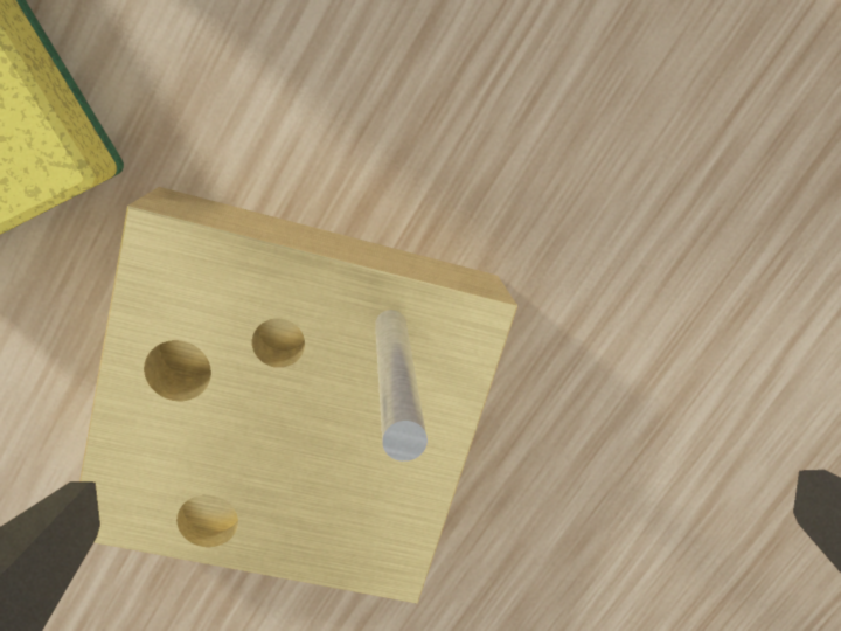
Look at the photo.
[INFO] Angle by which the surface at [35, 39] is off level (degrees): 88
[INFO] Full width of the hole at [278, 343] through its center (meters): 0.014
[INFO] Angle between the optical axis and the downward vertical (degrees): 19
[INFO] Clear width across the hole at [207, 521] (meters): 0.017
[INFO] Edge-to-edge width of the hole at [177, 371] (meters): 0.017
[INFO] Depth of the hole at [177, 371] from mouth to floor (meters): 0.017
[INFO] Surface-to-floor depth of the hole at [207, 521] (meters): 0.007
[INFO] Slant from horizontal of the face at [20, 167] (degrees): 0
